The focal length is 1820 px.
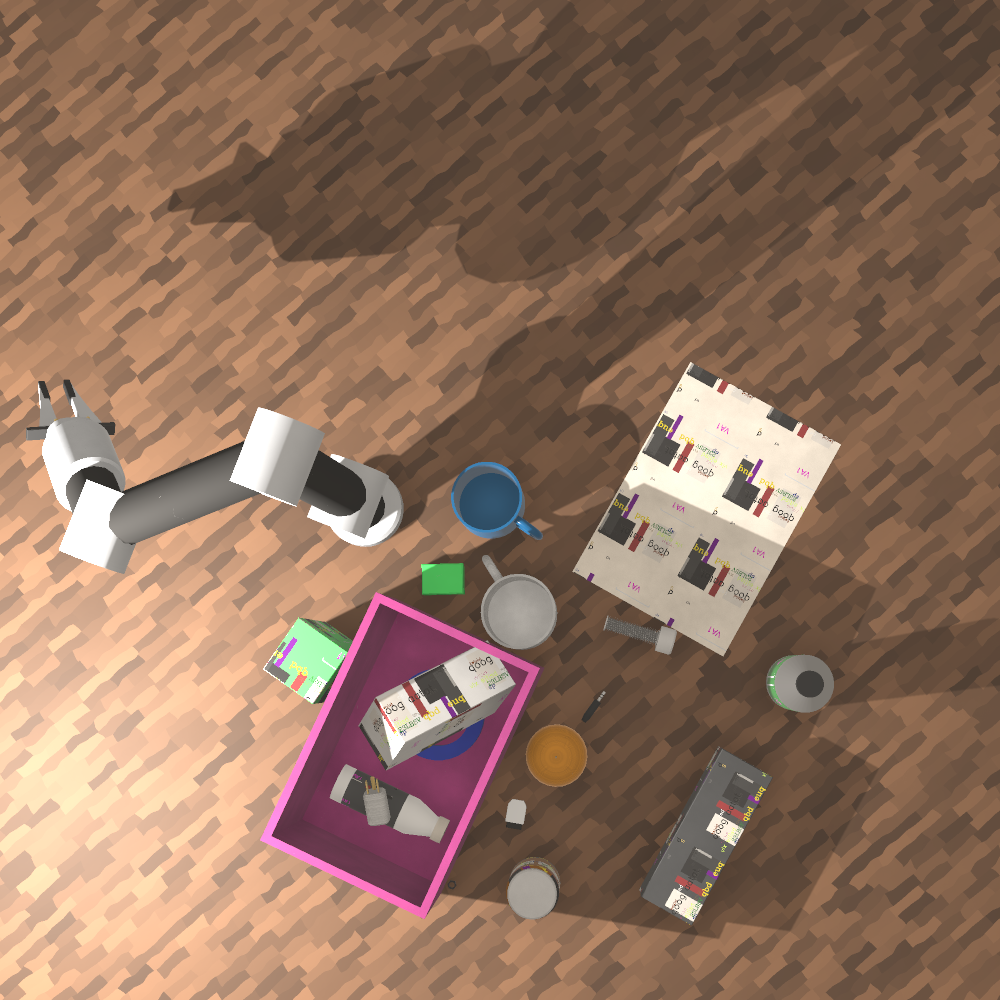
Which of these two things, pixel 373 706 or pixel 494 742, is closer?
pixel 373 706

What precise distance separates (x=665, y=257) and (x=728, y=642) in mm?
482

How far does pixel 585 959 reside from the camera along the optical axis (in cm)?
218.0

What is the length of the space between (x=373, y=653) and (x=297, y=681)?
16.4cm

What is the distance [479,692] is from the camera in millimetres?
2084

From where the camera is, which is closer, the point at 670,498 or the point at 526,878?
the point at 526,878

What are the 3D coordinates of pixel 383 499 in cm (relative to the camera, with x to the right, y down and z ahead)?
(-14.2, -0.1, 220.5)

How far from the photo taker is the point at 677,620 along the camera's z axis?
2.211m

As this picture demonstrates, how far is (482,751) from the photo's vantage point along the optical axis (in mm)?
2206

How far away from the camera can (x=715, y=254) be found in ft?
7.382

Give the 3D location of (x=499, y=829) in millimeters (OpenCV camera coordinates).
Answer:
(-1, 399, 2199)

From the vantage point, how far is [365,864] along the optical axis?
2.094 metres

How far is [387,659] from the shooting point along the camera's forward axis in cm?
222.1

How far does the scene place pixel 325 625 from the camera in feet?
7.134

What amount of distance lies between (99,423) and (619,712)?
2.327 ft

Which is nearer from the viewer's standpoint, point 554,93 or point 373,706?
point 373,706

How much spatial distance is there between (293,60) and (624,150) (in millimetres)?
435
